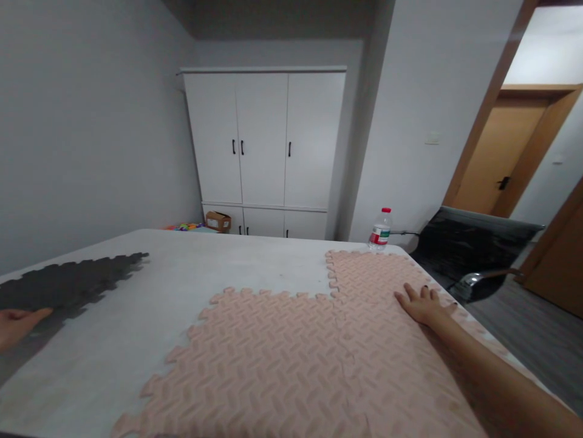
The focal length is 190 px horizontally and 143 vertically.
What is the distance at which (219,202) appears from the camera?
68.56 inches

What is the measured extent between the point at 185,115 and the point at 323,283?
5.829 ft

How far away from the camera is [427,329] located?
1.233ft

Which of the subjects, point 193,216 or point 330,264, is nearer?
point 330,264

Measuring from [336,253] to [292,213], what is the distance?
954 mm

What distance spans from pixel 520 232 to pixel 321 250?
38.16 inches

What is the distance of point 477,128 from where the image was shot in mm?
1078

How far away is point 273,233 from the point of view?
1787mm

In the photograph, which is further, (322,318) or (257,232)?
(257,232)

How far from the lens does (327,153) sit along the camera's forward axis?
137.0cm

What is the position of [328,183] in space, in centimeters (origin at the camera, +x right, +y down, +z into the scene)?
(29.1, -36.4, 147.4)

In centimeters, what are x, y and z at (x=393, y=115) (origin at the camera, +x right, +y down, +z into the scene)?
(61.4, -82.4, 109.6)

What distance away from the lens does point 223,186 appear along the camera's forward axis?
5.450 ft

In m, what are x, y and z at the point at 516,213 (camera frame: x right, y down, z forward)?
(3.455, -0.106, 2.753)

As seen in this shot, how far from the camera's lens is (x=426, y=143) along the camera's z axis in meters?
1.178

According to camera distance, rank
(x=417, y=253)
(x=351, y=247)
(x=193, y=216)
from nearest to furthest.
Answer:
1. (x=351, y=247)
2. (x=417, y=253)
3. (x=193, y=216)

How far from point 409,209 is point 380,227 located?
30.53 inches

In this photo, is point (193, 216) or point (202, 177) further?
point (193, 216)

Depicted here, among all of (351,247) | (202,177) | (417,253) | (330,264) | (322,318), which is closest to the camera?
(322,318)

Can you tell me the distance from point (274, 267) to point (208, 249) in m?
0.281

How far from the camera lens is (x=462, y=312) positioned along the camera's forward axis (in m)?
0.431

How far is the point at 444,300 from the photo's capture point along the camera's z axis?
1.524 ft

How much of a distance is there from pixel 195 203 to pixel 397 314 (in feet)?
6.040
